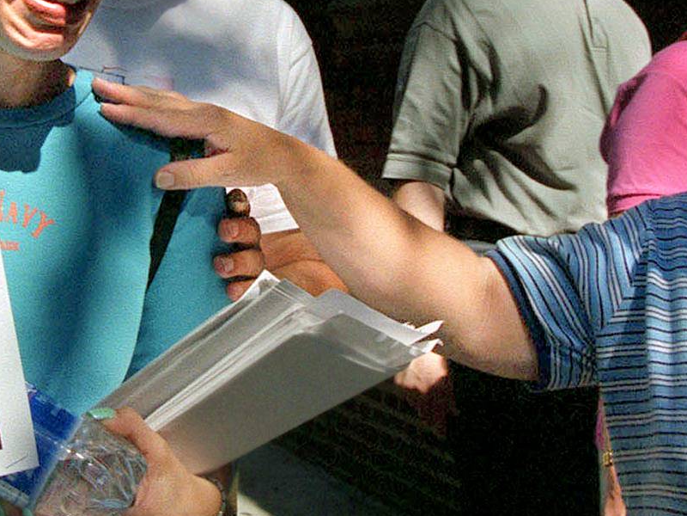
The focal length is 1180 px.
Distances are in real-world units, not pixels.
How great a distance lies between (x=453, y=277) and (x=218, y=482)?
0.39 metres

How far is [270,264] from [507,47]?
1023 millimetres

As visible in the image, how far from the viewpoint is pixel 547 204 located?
2.63 meters

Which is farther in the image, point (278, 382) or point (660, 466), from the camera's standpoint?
point (660, 466)

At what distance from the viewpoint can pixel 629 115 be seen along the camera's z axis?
2.18m

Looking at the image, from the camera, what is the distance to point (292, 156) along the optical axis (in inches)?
53.3

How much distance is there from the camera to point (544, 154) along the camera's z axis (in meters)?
2.62

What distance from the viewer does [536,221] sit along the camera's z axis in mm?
2622

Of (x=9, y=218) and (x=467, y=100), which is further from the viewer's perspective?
(x=467, y=100)

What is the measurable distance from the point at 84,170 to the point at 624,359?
27.0 inches

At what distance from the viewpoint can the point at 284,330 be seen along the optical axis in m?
1.08

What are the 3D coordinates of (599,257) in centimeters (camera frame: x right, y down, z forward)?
(32, 0, 152)

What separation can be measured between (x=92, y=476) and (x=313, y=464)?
4.45 meters

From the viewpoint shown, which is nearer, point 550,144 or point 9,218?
point 9,218

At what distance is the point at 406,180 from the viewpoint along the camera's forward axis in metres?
2.63

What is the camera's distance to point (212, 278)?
141 centimetres

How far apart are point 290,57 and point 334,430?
3.31 m

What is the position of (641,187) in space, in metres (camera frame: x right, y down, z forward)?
(0.51, -0.12, 2.09)

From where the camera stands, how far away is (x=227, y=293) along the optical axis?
4.66ft

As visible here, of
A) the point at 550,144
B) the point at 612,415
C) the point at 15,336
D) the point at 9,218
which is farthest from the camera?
the point at 550,144

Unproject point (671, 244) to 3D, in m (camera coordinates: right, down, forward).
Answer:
(0.40, -0.02, 1.49)

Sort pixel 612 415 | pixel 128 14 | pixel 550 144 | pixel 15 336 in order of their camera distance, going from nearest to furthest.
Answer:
pixel 15 336
pixel 612 415
pixel 128 14
pixel 550 144

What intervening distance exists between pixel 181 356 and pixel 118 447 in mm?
108
